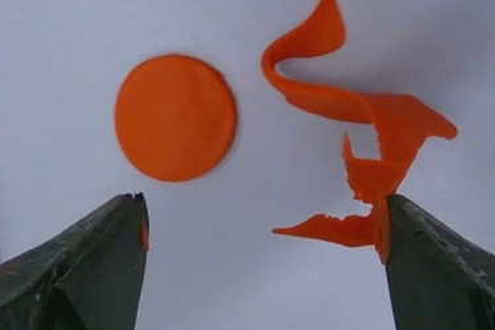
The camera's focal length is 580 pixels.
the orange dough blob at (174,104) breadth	6.4 centimeters
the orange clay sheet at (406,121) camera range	25.7 centimeters
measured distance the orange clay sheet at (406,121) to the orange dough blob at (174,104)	11.2 centimeters
